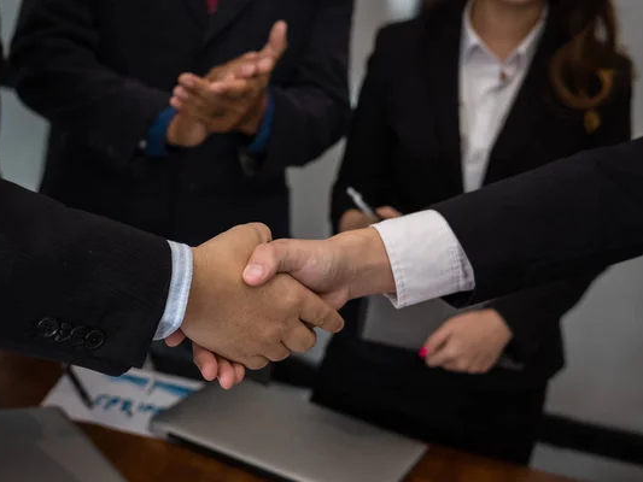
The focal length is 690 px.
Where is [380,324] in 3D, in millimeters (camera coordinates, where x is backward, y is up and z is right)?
(-1022, -124, 87)

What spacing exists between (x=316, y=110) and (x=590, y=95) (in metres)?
0.47

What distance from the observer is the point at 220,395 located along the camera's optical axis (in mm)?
1022

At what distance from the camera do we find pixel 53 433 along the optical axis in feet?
2.90

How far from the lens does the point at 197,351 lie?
33.0 inches

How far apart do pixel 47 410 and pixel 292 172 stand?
1.28 m

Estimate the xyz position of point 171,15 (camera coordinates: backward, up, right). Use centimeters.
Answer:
(-120, 39, -26)

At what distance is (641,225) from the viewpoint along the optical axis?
2.83 ft

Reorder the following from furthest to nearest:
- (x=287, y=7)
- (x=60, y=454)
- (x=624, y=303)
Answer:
(x=624, y=303) > (x=287, y=7) > (x=60, y=454)

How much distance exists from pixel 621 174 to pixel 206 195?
2.33 feet

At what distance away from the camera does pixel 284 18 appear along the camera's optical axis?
1277 mm

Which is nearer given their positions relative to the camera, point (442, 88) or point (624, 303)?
point (442, 88)

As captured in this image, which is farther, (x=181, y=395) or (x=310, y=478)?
(x=181, y=395)

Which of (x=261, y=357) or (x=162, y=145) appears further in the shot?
(x=162, y=145)

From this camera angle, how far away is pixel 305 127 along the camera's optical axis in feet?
4.14

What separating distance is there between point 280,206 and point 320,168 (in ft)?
2.41

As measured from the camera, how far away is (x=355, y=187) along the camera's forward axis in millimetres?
1283

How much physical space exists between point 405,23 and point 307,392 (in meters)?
0.84

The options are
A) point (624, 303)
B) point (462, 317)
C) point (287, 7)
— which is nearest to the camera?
point (462, 317)

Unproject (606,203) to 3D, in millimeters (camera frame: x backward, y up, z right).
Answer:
(-861, 47, 351)

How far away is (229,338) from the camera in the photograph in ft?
2.69

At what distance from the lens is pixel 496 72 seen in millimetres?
1200

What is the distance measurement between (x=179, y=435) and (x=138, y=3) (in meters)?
0.73
